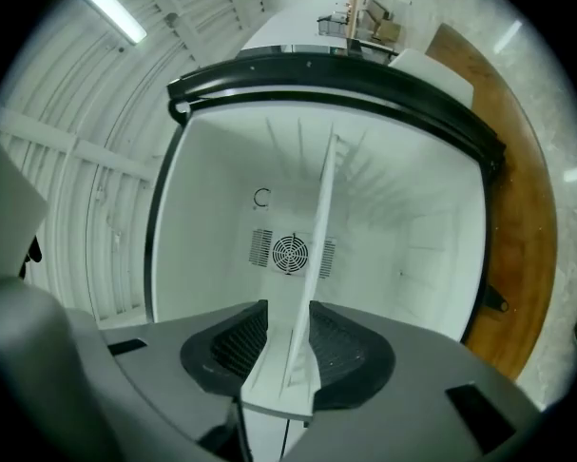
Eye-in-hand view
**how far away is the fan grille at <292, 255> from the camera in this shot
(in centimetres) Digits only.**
31

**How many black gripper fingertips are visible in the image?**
Two fingertips

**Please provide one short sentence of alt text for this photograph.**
A wrist-camera view shows a gripper holding a thin white divider inside a white bin with a black rim.

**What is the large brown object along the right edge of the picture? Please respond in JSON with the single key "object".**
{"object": "wooden surface with a curved appearance"}

